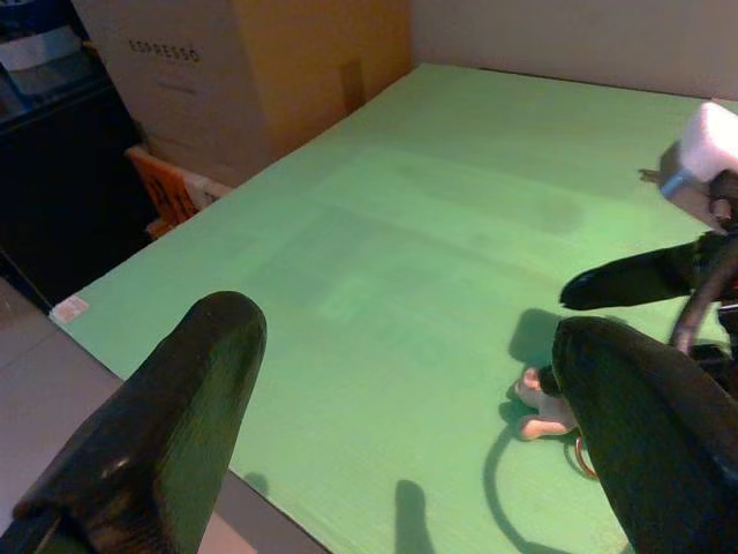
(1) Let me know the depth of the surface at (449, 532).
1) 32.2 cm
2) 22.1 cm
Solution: 2) 22.1 cm
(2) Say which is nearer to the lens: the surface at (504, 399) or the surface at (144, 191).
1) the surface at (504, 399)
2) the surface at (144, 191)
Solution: 1) the surface at (504, 399)
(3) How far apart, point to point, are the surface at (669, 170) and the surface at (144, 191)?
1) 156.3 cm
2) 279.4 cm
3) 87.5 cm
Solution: 3) 87.5 cm
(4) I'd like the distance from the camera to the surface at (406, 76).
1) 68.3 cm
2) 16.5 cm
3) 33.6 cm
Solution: 1) 68.3 cm
